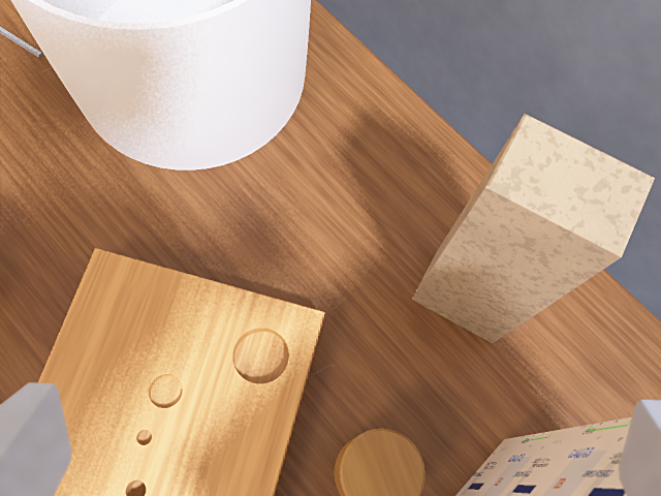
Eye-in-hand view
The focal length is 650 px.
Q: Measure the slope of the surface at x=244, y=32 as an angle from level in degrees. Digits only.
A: 90
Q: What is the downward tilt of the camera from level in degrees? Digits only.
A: 70
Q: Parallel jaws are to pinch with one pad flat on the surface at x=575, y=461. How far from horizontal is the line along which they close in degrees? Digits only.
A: 0
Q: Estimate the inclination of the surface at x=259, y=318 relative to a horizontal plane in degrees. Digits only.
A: 0
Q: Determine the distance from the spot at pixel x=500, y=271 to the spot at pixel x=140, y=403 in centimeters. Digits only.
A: 15
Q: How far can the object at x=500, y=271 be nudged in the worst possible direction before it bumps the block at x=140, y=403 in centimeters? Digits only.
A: 4
